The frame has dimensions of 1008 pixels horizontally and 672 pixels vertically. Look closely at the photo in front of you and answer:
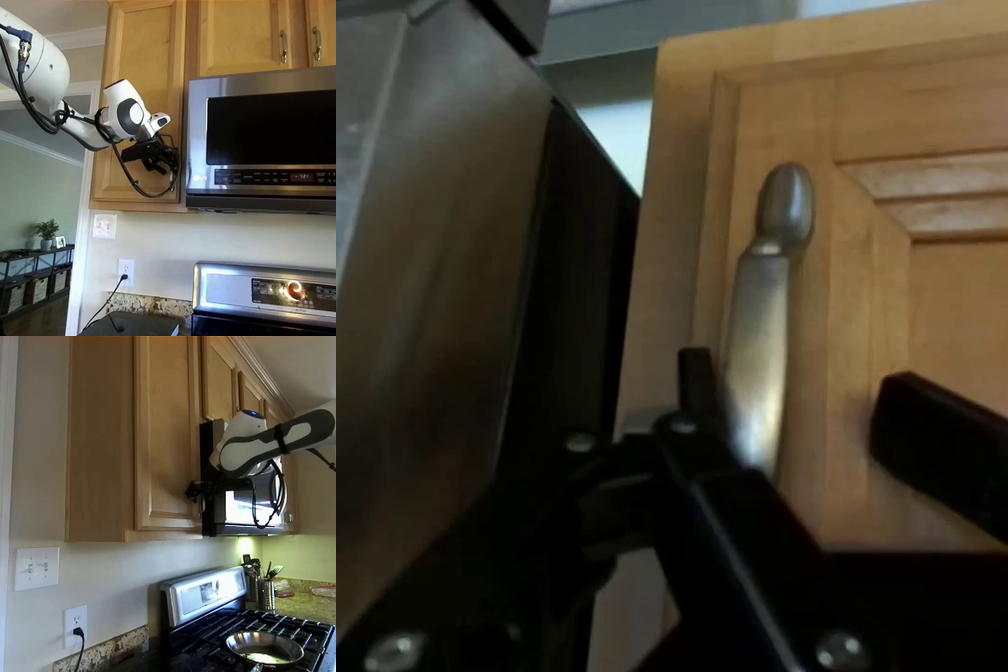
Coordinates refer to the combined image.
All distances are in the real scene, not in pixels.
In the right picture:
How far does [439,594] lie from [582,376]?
0.338ft

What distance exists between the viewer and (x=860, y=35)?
0.653 feet

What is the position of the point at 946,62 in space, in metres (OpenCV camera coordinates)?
(0.070, -0.070, 0.175)

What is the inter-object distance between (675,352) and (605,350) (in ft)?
0.076

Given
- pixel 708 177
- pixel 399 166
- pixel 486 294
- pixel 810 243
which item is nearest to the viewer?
pixel 399 166

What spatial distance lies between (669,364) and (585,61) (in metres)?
0.466

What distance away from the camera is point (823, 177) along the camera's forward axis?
0.177 meters

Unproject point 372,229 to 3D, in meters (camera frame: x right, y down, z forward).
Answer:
(-0.053, -0.019, 0.122)

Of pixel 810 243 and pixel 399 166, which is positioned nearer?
pixel 399 166

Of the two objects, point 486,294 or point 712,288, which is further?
point 712,288

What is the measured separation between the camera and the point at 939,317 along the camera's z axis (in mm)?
167

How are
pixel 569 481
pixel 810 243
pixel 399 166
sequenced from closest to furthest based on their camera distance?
1. pixel 569 481
2. pixel 399 166
3. pixel 810 243

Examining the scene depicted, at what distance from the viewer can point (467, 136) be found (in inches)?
5.69

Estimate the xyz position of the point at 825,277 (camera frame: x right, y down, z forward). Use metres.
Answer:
(0.037, -0.014, 0.166)

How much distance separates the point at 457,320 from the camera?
14.1cm

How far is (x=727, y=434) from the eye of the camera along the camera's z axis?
14.2 centimetres

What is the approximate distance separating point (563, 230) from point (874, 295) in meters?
0.081

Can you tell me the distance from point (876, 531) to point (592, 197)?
11.4 centimetres

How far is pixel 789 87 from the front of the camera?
0.622 feet

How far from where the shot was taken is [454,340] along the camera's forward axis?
5.51 inches

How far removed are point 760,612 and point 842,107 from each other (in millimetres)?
144

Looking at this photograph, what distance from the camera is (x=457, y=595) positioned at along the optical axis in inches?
3.32

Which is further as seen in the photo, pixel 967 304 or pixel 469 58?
pixel 967 304
